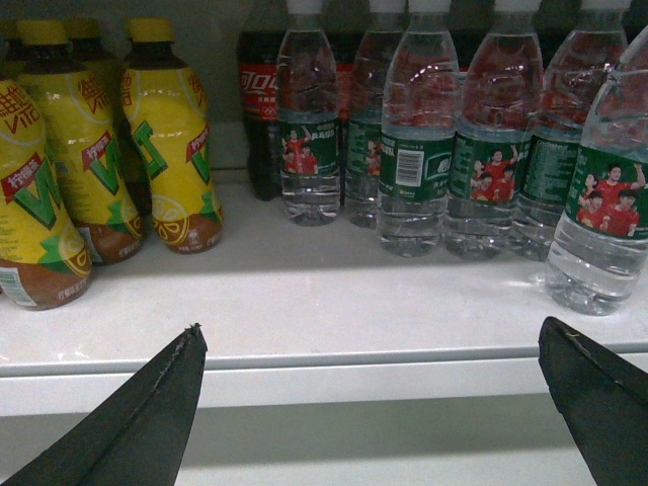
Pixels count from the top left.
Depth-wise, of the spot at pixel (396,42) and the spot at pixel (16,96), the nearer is the spot at pixel (16,96).
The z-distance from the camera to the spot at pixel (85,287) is 34.6 cm.
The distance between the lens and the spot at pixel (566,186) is 34.4 cm.
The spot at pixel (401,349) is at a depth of 29.3 cm.
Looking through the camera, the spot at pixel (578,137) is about 32.4 cm away.
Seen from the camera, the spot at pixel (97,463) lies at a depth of 6.1 cm.
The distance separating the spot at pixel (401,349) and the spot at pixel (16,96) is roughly 31.2 cm.
